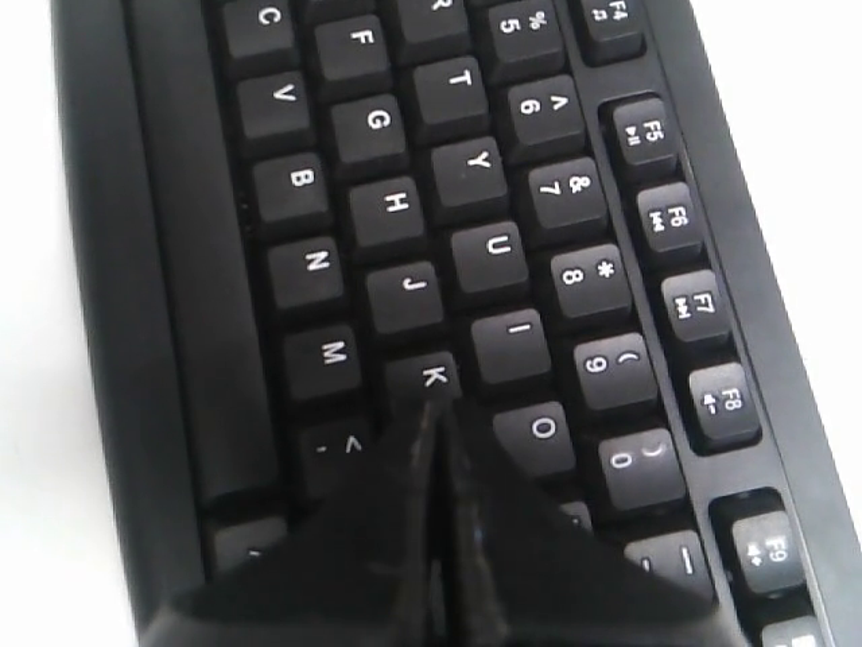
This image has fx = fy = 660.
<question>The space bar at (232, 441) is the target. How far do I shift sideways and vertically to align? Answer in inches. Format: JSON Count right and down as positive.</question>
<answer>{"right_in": -1.6, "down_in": 0.0}</answer>
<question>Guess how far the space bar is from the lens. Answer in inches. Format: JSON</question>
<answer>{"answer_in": 5.2}</answer>
